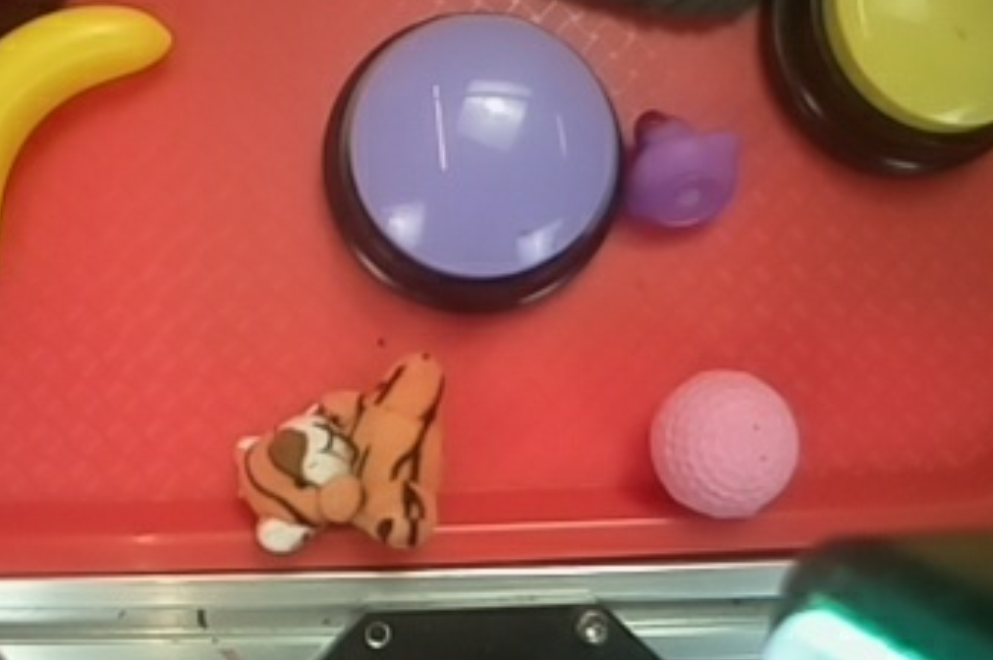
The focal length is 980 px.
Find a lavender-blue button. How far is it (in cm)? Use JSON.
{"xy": [478, 151], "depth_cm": 26.7}
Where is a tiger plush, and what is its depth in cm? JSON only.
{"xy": [346, 458], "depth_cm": 27.5}
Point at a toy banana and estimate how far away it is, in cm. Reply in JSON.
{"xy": [25, 119], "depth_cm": 28.7}
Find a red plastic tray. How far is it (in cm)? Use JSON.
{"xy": [107, 484], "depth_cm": 29.9}
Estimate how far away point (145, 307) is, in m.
0.300
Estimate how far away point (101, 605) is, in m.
0.292
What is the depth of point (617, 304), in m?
0.299
